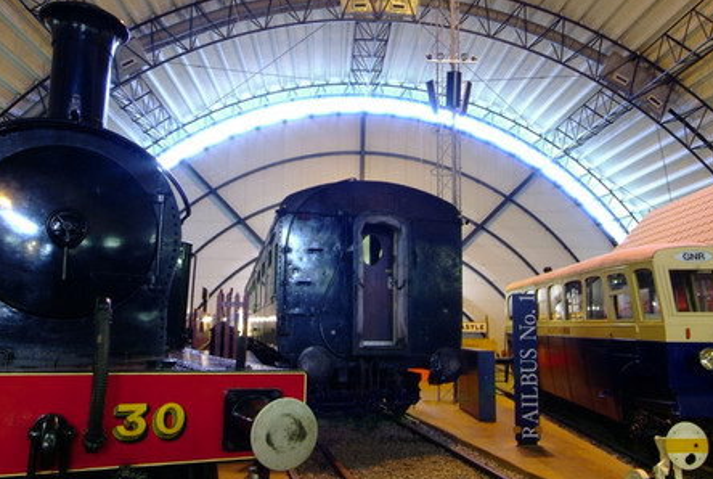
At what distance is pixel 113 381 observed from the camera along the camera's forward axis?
2280mm

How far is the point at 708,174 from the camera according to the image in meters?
15.8

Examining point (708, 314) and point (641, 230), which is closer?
point (708, 314)

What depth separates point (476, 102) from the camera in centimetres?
2012

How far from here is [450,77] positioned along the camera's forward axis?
13923mm

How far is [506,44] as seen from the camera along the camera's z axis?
16194mm

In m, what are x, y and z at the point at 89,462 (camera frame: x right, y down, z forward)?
(-1.15, 0.96, 2.22)

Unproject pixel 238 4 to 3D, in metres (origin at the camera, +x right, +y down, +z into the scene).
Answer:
(-3.10, -6.11, 13.86)

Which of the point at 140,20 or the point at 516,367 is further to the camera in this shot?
the point at 140,20

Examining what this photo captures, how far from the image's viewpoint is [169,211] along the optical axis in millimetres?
3189

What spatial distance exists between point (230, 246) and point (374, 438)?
1369 centimetres

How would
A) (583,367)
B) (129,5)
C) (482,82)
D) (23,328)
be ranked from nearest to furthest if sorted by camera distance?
(23,328) → (583,367) → (129,5) → (482,82)

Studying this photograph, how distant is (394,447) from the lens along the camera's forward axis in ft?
22.4

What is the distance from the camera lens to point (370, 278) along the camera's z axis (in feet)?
22.7

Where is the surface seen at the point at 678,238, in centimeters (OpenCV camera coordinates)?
(634, 0, 1056)

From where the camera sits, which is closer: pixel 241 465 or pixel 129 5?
pixel 241 465

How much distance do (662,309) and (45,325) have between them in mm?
5915

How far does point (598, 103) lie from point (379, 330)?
1377cm

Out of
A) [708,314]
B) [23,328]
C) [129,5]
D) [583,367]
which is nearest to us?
[23,328]

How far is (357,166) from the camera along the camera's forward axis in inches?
809

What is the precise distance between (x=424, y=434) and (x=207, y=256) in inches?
565

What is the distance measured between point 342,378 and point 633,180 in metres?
16.2

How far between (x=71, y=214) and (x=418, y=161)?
18.6m
